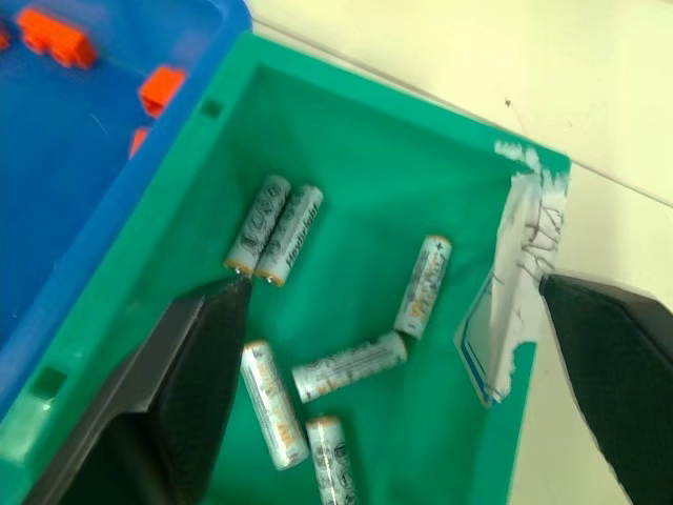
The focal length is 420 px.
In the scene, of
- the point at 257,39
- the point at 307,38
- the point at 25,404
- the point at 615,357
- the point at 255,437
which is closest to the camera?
the point at 615,357

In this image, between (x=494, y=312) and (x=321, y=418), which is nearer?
(x=494, y=312)

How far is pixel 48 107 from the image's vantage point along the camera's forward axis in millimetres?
210

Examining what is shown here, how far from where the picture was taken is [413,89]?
0.24 metres

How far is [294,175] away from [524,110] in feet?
0.50

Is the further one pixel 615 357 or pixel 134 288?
pixel 134 288

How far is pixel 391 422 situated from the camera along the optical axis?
7.45 inches

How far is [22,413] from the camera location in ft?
0.33

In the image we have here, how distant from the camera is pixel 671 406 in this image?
6.1 centimetres

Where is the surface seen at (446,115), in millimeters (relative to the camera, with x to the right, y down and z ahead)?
(40, -48, 145)

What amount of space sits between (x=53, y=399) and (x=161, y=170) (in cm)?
6.9

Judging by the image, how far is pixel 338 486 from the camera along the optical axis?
169mm

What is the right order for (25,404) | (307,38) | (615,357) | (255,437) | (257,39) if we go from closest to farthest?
(615,357)
(25,404)
(257,39)
(255,437)
(307,38)

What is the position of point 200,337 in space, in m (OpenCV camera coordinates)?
(-0.021, 0.014, 0.067)

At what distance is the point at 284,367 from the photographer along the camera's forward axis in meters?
0.19

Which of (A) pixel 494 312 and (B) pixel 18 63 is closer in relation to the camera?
(A) pixel 494 312

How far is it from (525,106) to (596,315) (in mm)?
215

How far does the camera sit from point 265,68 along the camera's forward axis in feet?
0.47

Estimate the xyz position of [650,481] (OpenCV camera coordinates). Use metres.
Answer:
(0.050, 0.036, 0.065)

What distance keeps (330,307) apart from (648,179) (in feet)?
0.70

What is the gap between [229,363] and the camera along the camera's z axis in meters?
0.08

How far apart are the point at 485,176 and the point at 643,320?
9.5cm

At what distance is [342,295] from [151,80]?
147 millimetres
